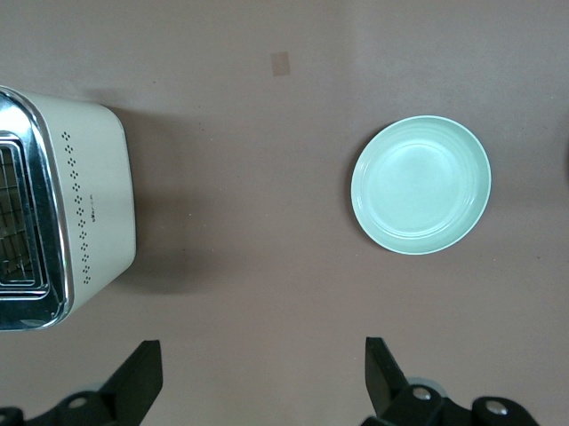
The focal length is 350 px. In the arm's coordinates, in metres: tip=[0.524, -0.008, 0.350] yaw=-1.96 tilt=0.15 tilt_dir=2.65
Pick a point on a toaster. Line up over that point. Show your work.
Toaster: pixel (68, 240)
Spot straight below the gripper: (283, 202)
Gap right in the image ~ -0.217 m
Gap up in the image ~ 0.000 m
Image right, in the arm's axes = (cos(yaw), sin(yaw)) = (cos(-1.96), sin(-1.96)) = (-0.379, -0.925)
Image up, in the arm's axes = (-sin(yaw), cos(yaw)) = (0.925, -0.379)
Move = gap right * image right + gap up * image up = -0.217 * (-0.379, -0.925) + 0.000 * (0.925, -0.379) = (0.082, 0.201) m
Target = tip + move = (0.524, -0.008) + (0.082, 0.201) = (0.606, 0.193) m
Distance to move = sqrt(0.082**2 + 0.201**2) = 0.217 m
Lined up to begin with (within 0.02 m)? 0.217 >= 0.02, so no
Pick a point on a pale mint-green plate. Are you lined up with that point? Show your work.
Pale mint-green plate: pixel (421, 179)
Spot straight below the gripper: (283, 202)
Gap right in the image ~ 0.202 m
Gap up in the image ~ 0.031 m
Image right, in the arm's axes = (cos(yaw), sin(yaw)) = (cos(-1.96), sin(-1.96)) = (-0.379, -0.925)
Image up, in the arm's axes = (-sin(yaw), cos(yaw)) = (0.925, -0.379)
Move = gap right * image right + gap up * image up = 0.202 * (-0.379, -0.925) + 0.031 * (0.925, -0.379) = (-0.048, -0.199) m
Target = tip + move = (0.524, -0.008) + (-0.048, -0.199) = (0.476, -0.207) m
Distance to move = sqrt((-0.048)**2 + (-0.199)**2) = 0.205 m
Lined up (within 0.02 m)? 0.205 >= 0.02, so no
